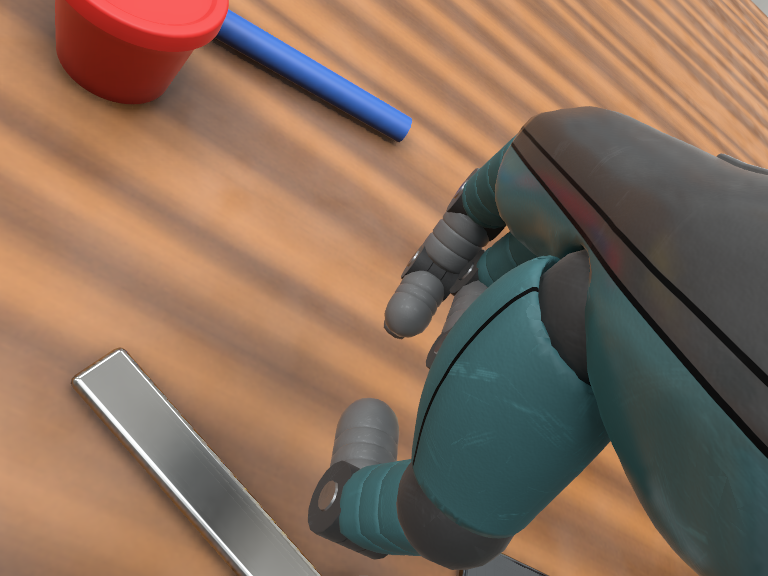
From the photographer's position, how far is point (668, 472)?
0.066m

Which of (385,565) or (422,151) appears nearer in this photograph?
(385,565)

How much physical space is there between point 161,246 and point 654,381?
0.744ft

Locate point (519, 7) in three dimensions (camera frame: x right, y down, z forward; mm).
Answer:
(117, -242, 538)

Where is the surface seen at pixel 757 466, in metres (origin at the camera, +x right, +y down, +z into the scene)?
(0.033, 0.016, 0.056)

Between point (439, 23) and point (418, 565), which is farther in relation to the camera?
point (439, 23)

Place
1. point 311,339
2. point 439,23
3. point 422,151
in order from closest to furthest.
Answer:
point 311,339 < point 422,151 < point 439,23

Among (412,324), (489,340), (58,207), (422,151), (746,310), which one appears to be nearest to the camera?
(746,310)

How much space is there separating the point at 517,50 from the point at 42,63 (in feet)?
1.181

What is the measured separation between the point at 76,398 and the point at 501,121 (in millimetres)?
334

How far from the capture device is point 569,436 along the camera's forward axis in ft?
0.295

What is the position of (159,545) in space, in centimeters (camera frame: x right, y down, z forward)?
(-7.5, 8.6, 20.8)

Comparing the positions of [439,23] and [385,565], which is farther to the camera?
[439,23]

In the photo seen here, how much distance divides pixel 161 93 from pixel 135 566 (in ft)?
0.650

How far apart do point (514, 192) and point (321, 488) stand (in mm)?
80

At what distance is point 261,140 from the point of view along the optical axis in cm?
31.1

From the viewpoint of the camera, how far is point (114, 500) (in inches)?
8.15

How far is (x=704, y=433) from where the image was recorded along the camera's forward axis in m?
0.060

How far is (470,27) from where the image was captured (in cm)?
47.6

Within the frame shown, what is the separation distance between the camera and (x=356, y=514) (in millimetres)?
128

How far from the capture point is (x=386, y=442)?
0.490 feet

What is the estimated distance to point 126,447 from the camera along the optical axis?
0.213 metres

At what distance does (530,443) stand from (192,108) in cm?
25.8
